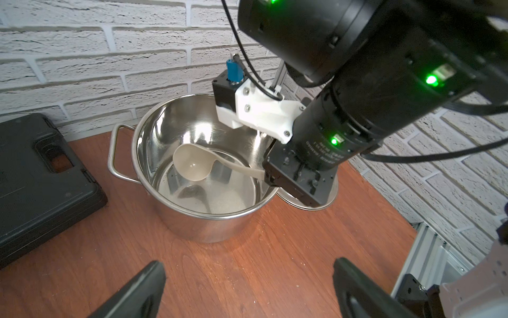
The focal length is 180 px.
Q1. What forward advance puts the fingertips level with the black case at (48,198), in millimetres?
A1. Around 177 mm

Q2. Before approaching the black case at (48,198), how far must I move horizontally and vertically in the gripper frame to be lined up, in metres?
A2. Left 0.334 m, down 0.092 m

